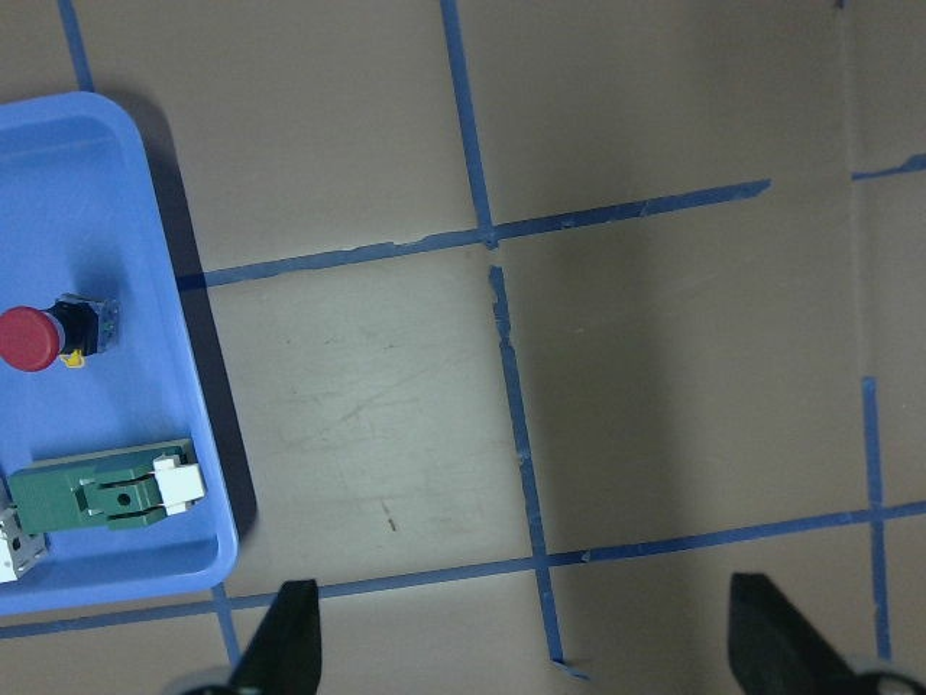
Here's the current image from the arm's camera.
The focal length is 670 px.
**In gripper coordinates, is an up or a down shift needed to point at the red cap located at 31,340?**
You'd move up.

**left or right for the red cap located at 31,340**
Left, as far as I can tell.

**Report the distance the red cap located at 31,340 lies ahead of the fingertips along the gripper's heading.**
Around 230 mm forward.

